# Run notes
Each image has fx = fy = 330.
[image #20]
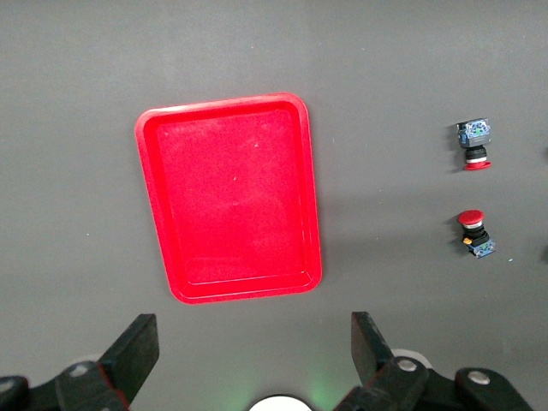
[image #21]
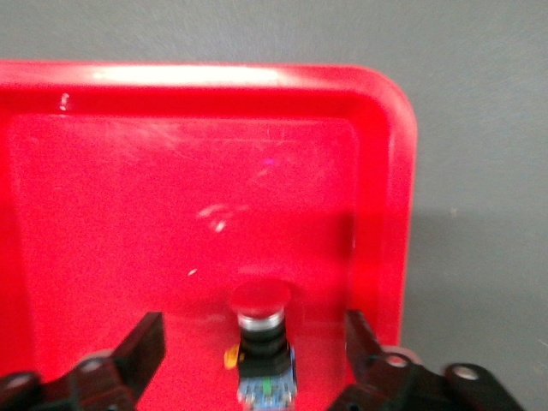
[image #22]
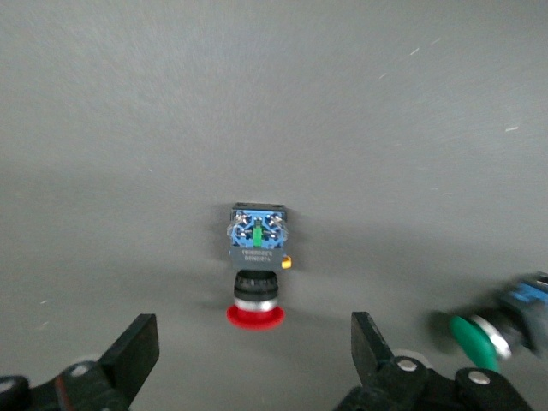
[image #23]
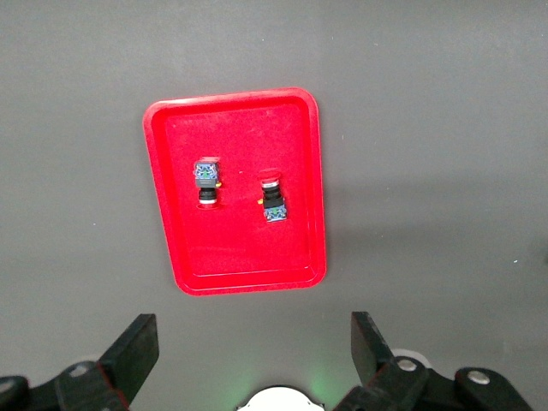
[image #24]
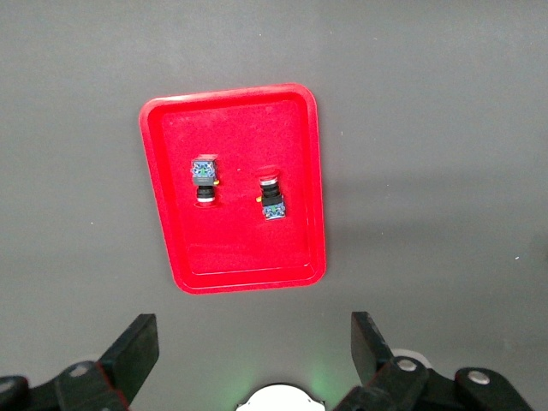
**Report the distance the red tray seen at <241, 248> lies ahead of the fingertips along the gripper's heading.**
0.422 m

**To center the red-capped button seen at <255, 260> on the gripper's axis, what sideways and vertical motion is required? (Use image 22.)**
0.003 m left; 0.027 m up

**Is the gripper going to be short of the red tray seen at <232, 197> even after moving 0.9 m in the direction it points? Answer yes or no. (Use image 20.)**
No

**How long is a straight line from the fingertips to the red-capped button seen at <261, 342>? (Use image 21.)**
0.038 m

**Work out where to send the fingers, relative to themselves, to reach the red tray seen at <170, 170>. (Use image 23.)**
0.165 m left; 0.092 m up; 0.391 m forward

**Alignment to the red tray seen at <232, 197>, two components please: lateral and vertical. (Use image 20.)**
0.065 m left; 0.047 m up

